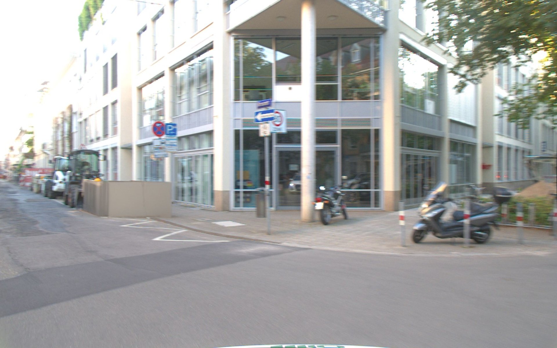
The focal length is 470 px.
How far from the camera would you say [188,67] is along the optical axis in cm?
2148

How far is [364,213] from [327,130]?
331 cm

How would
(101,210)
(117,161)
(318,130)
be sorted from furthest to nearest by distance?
1. (117,161)
2. (318,130)
3. (101,210)

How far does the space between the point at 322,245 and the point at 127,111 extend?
25.4 m

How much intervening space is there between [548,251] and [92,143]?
39815mm

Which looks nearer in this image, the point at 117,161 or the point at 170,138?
the point at 170,138

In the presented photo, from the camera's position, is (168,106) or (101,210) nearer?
(101,210)

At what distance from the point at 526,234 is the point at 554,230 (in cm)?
66

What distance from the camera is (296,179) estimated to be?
17953mm

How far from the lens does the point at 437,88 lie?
23.1 metres

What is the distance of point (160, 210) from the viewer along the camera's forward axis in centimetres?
1673

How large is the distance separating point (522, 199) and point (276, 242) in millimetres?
8530

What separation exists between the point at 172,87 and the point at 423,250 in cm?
1689

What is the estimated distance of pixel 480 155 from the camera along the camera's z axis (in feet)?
92.7

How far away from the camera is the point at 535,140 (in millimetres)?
47835

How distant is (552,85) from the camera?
23303 mm

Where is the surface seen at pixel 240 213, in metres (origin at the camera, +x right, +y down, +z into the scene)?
(-1.60, 1.49, 17.53)

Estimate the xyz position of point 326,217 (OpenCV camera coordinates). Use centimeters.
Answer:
(128, 129, 1386)

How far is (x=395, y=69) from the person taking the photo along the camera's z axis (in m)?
17.7

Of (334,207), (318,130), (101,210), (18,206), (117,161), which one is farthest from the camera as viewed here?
(117,161)

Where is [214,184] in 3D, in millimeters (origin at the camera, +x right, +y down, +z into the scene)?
(-2684, 476, 18338)

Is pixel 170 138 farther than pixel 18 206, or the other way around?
pixel 18 206

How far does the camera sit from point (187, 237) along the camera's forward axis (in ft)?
38.9
